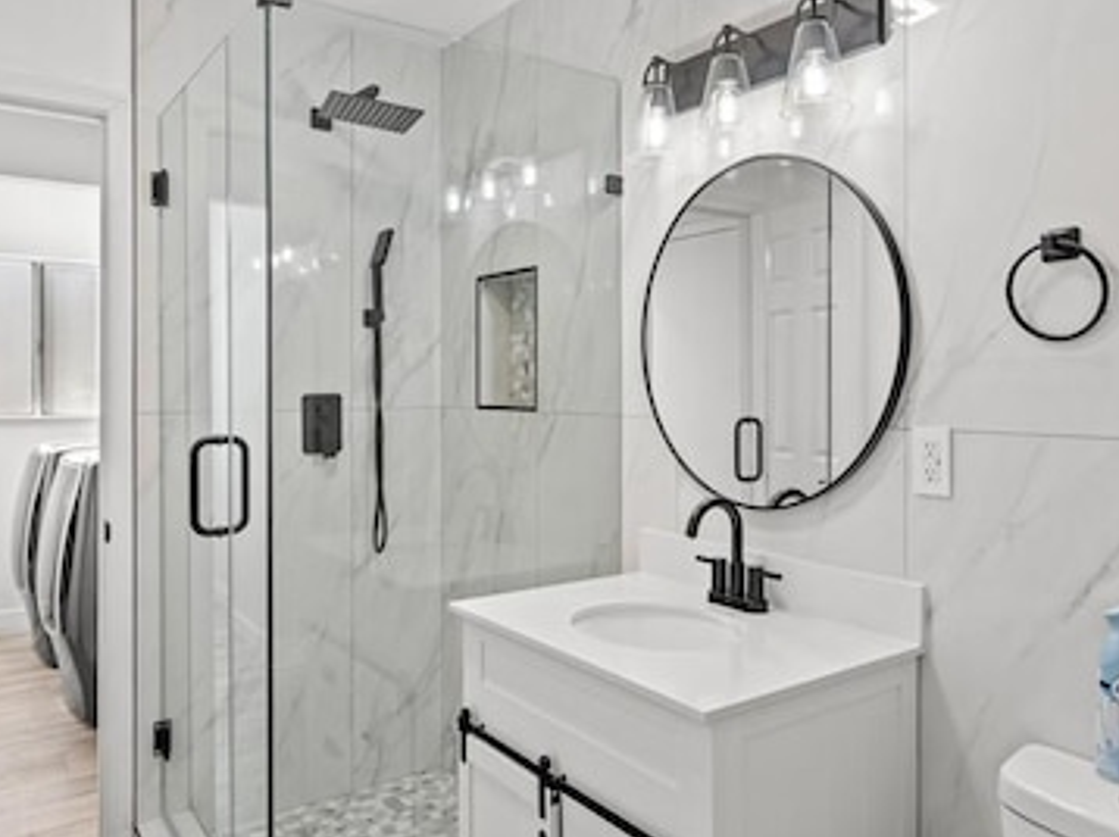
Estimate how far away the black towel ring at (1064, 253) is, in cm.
139.7
